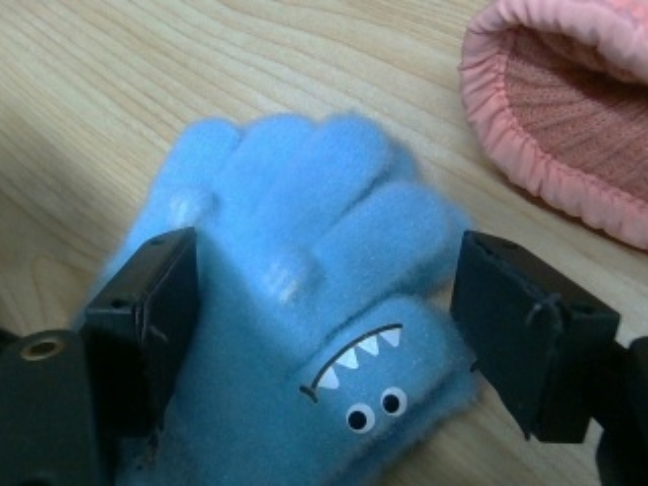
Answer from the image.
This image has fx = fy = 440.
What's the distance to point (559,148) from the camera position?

10.1 cm.

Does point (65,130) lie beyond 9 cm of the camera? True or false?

True.

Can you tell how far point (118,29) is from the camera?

15.8 cm.

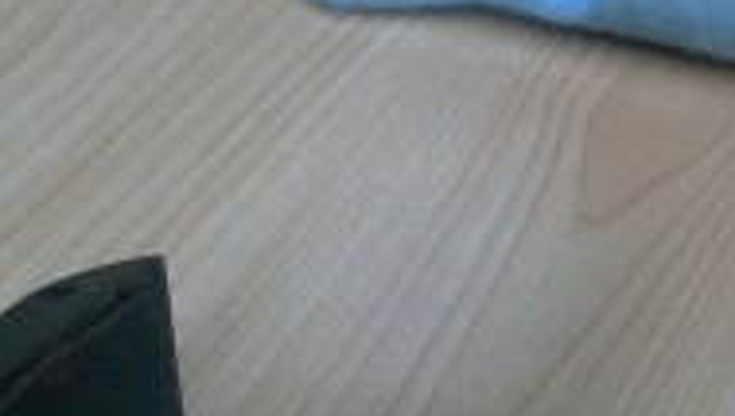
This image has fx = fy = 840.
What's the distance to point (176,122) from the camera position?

15.5 cm.

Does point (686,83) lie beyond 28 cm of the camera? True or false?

False.

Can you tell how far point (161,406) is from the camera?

9.0 cm.

